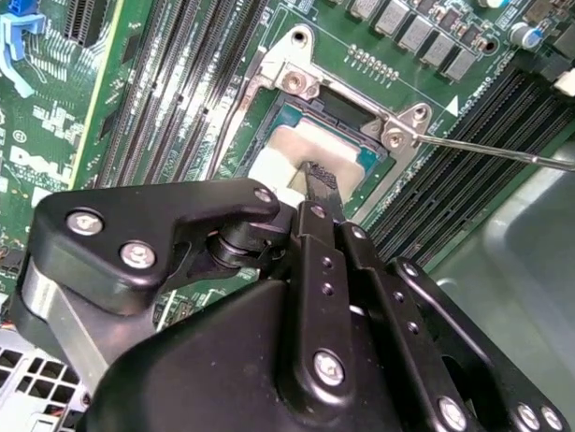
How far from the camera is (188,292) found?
0.203 metres

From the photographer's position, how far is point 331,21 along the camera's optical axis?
0.420 feet

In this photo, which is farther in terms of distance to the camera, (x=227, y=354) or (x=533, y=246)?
(x=533, y=246)

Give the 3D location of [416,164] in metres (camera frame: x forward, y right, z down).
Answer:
(0.160, 0.056, -0.022)

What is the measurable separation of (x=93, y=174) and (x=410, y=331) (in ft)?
0.424

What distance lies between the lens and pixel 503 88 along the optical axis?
0.138 metres

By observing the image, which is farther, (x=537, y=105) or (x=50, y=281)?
(x=537, y=105)

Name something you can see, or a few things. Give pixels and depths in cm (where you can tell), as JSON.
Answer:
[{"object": "chip", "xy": [290, 149], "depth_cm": 14.7}, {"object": "thin wire locking lever", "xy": [490, 151]}]

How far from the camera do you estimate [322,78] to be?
13.4 cm

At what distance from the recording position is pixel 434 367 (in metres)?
0.077

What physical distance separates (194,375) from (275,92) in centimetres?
11.1

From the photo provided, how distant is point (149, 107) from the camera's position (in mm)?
141

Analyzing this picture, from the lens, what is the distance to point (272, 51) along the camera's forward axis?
0.434 ft

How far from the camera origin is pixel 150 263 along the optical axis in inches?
2.77

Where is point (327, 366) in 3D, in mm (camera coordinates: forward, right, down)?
(64, 7, 26)

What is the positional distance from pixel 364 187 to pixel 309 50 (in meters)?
0.063

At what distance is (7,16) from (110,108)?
3.8 centimetres

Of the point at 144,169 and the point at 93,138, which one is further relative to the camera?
the point at 144,169
